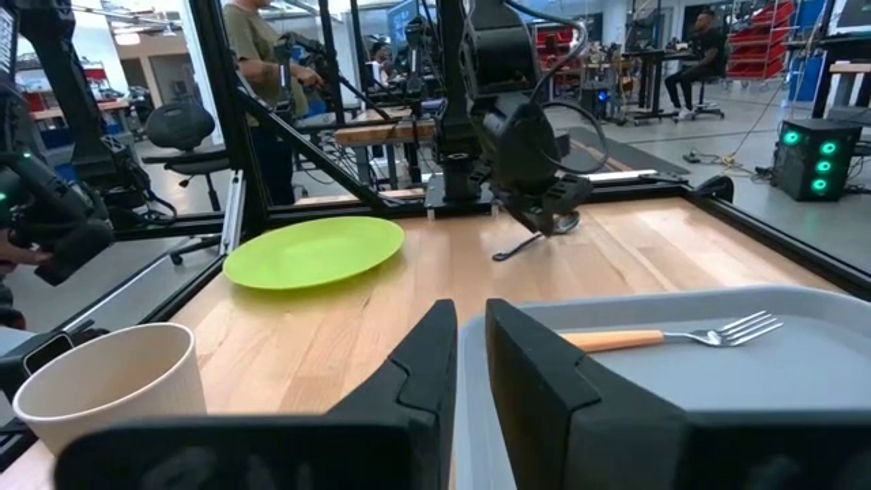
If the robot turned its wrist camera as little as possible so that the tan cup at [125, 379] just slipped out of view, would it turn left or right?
right
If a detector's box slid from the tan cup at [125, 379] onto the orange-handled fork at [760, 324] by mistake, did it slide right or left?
right
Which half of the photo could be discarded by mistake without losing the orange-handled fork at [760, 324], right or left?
left
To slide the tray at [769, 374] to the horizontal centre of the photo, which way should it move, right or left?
left
